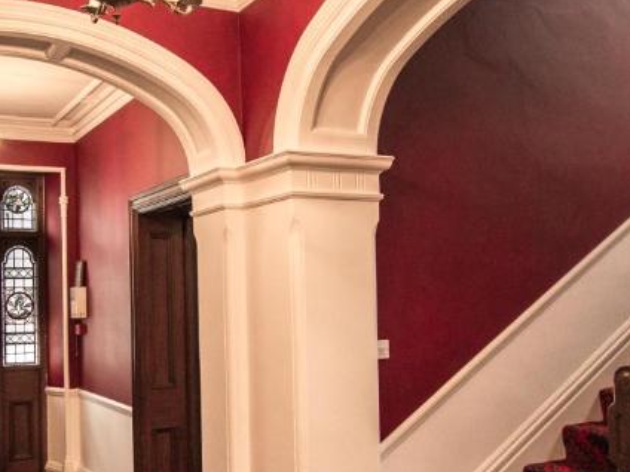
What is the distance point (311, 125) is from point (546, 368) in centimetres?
187

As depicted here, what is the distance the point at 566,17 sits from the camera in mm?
4711

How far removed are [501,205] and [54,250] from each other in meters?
4.28

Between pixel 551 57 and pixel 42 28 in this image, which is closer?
pixel 42 28

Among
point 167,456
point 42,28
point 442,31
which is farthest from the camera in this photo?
point 167,456

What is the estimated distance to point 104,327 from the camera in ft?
20.7

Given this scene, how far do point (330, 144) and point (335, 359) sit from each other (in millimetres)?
979

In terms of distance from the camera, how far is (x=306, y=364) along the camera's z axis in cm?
363

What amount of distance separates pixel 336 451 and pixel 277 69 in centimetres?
178

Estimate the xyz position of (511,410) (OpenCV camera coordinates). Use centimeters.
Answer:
(101, 91, 433)

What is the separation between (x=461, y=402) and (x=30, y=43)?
2.72 metres

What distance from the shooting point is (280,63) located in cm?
385

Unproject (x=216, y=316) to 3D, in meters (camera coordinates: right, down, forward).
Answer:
(-0.51, 0.41, 4.12)

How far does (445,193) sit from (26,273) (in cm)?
443

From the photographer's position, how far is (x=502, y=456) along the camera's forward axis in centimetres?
426

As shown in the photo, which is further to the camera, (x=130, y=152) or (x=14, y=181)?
(x=14, y=181)

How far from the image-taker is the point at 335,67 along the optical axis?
3.66m

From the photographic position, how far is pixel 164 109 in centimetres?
411

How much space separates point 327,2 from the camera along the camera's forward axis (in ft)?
11.5

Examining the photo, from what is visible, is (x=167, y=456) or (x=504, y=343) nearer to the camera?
(x=504, y=343)

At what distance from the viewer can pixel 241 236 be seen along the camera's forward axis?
3986 millimetres

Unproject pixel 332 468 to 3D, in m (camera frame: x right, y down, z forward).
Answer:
(0.07, 1.05, 3.66)

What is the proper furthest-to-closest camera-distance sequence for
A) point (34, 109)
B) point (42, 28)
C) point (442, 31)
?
1. point (34, 109)
2. point (442, 31)
3. point (42, 28)
